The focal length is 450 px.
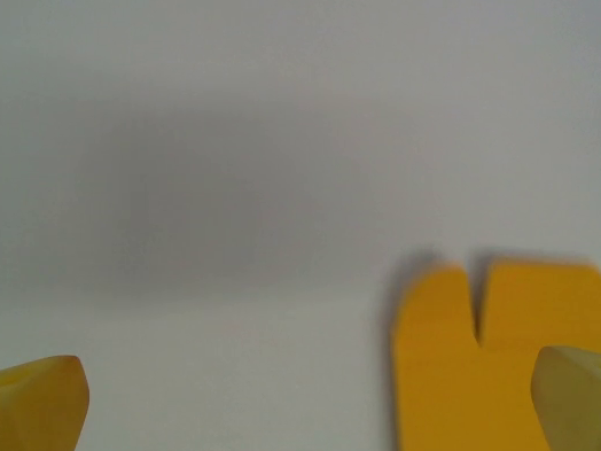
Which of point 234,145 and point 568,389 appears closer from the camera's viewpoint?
point 568,389

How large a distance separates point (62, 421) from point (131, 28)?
191 mm

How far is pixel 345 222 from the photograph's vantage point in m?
0.220

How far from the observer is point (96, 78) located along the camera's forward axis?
0.676ft

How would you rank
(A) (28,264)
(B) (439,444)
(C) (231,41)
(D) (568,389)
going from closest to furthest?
(D) (568,389) → (A) (28,264) → (B) (439,444) → (C) (231,41)

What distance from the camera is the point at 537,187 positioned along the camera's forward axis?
0.255 metres

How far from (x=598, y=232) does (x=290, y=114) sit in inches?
7.40

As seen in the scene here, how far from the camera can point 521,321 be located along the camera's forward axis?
0.230 meters

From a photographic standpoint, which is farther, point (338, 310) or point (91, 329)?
point (338, 310)

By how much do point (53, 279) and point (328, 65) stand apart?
169 mm

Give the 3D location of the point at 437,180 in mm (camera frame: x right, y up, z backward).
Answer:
(73, 24, -239)

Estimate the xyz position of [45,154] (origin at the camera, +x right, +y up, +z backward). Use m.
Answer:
(-0.111, 0.031, -0.192)

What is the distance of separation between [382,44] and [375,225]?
0.107 m

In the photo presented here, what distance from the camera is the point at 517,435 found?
0.703ft

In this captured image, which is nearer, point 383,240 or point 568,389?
point 568,389

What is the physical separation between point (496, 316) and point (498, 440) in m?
0.057

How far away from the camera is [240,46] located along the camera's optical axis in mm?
229

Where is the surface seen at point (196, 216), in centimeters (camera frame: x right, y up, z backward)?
(-4.7, 0.4, -20.2)

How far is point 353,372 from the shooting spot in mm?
203

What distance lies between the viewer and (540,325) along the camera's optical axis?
0.233 meters

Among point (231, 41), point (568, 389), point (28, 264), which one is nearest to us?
point (568, 389)

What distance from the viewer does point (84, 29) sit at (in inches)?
8.28

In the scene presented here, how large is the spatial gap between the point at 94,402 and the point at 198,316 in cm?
5.1
